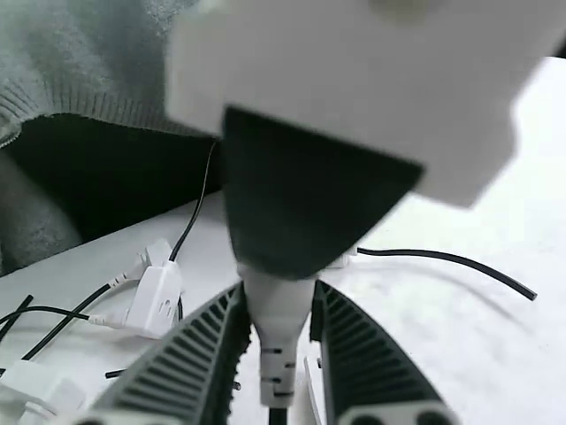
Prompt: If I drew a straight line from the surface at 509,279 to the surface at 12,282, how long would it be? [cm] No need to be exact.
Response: Roughly 38 cm

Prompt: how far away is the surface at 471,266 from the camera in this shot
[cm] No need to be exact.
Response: Roughly 28 cm

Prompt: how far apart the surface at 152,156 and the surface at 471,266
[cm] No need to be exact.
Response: Roughly 31 cm

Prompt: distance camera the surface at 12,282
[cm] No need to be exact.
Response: Roughly 34 cm

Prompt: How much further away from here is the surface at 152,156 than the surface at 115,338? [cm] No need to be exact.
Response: Roughly 14 cm

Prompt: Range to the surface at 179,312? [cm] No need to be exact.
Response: Roughly 28 cm

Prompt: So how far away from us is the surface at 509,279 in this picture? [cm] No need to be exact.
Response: Roughly 26 cm

